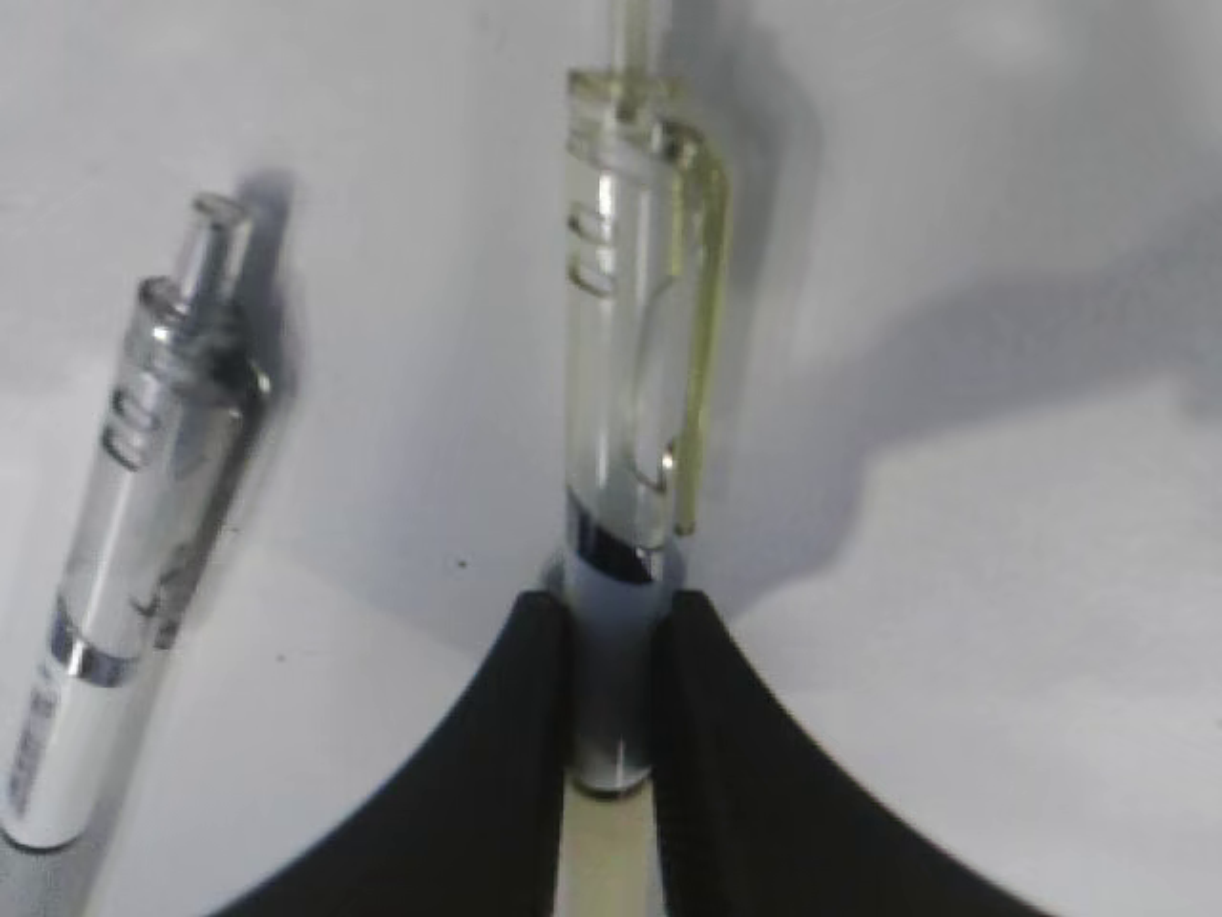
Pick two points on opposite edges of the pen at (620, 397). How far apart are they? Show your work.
Actual size ≈ 1.6 cm
Edges: (567, 397), (706, 399)
Size in the image = √((706 - 567)² + (399 - 397)²) = 139 px
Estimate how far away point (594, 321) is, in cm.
9.9
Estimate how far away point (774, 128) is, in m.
0.10
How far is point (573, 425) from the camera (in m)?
0.11
